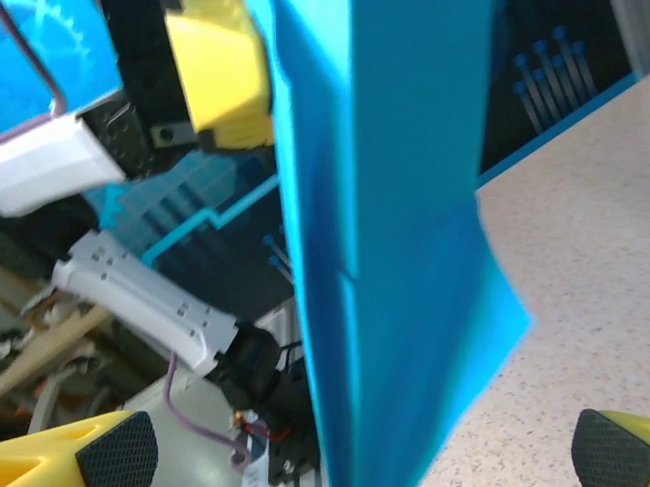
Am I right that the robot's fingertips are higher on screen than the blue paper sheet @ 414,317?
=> No.
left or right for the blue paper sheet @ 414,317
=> Right.
